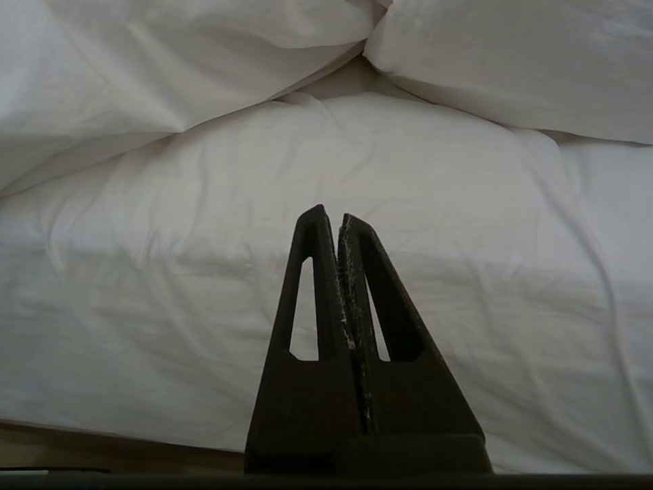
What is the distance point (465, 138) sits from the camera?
0.293 meters

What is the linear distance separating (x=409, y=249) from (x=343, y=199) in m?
0.049

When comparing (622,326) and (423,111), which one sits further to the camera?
(423,111)

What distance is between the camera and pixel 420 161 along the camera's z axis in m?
0.280

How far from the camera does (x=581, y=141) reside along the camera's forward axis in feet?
1.012

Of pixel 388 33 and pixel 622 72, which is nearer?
pixel 622 72

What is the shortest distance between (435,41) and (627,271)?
17.4 cm

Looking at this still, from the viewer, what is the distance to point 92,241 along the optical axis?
0.276m

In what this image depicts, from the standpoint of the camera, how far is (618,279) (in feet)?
0.846

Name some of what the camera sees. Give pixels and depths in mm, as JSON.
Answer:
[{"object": "bed", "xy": [77, 363], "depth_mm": 331}]

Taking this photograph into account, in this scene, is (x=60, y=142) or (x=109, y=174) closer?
(x=60, y=142)

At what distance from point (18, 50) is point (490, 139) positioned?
283 mm

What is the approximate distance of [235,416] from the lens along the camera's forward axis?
33.3 centimetres

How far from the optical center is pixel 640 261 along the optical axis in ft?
0.853

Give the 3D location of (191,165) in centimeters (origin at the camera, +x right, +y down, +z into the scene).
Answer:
(-8.9, -5.2, 28.4)

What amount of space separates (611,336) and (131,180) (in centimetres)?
31.2

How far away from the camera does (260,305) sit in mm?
272

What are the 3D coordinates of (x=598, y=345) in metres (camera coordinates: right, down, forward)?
(0.161, 0.059, 0.265)
